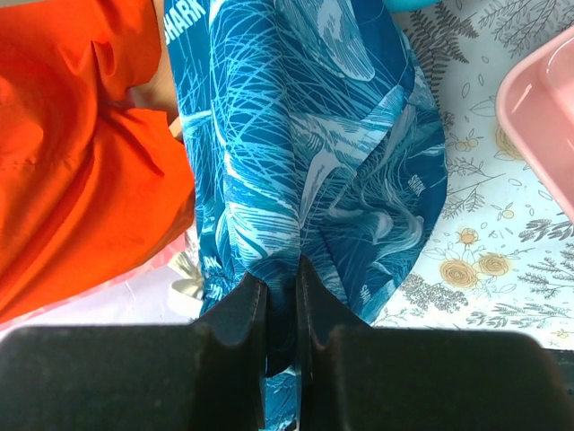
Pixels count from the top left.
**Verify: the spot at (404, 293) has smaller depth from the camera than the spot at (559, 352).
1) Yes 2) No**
2

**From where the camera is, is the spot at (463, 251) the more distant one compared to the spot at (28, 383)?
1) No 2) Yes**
2

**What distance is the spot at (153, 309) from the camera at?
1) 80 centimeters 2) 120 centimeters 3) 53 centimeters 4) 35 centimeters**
1

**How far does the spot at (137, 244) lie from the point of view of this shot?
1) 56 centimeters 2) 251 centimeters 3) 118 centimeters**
1

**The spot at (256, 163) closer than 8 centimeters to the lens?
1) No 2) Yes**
1

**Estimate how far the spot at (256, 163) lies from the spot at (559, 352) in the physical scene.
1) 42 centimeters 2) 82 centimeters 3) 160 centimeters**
1

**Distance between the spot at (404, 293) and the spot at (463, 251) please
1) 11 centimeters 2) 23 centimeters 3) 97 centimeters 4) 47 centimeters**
1

